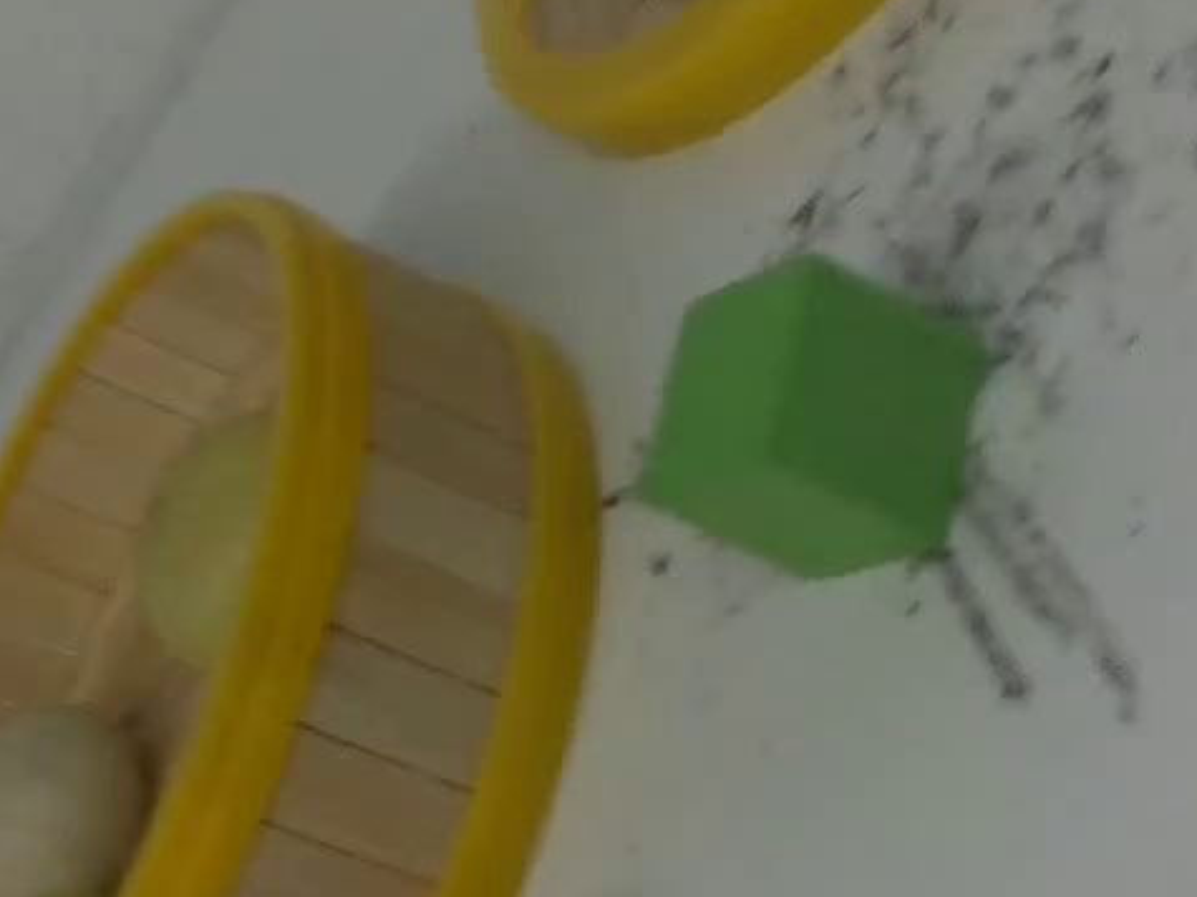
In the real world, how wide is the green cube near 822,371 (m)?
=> approx. 0.046 metres
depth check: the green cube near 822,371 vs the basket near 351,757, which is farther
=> the basket
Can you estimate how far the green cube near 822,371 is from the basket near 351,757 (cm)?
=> approx. 11.2 centimetres
